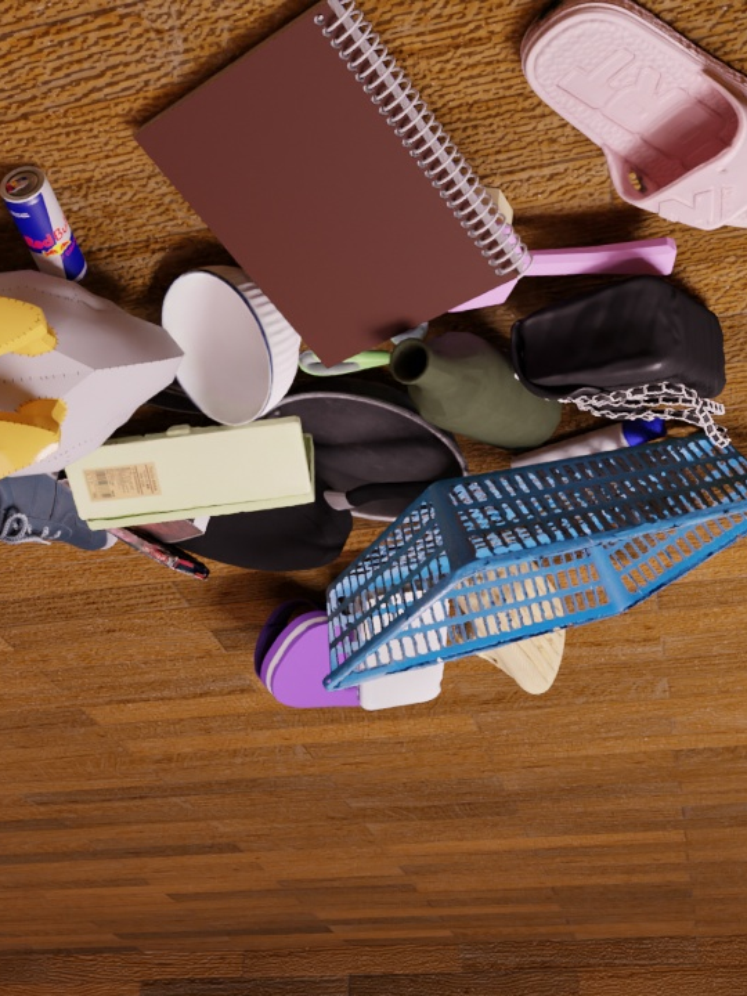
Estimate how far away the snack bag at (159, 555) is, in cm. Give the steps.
Opposite edges: (110, 529), (209, 576)
Physical size: about 10.4 cm
Apparent size = sqrt((209 - 110)^2 + (576 - 529)^2) = 110 px
Focal length: about 1270 px
Depth = focal length * physical size / apparent size = 1270 * 10.4 / 110 = 120.1 cm
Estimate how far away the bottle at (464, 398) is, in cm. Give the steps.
Opposite edges: (410, 339), (532, 447)
Physical size: about 12.1 cm
Apparent size = sqrt((532 - 410)^2 + (447 - 339)^2) = 163 px
Depth = focal length * physical size / apparent size = 1270 * 12.1 / 163 = 94.3 cm
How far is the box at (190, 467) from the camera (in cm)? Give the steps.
Opposite edges: (69, 487), (312, 457)
Physical size: about 19.3 cm
Apparent size = sqrt((312 - 69)^2 + (487 - 457)^2) = 245 px
Depth = focal length * physical size / apparent size = 1270 * 19.3 / 245 = 100.0 cm
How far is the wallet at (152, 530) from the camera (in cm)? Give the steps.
Opposite edges: (58, 482), (208, 523)
Physical size: about 13.7 cm
Apparent size = sqrt((208 - 58)^2 + (523 - 482)^2) = 156 px
Depth = focal length * physical size / apparent size = 1270 * 13.7 / 156 = 111.5 cm
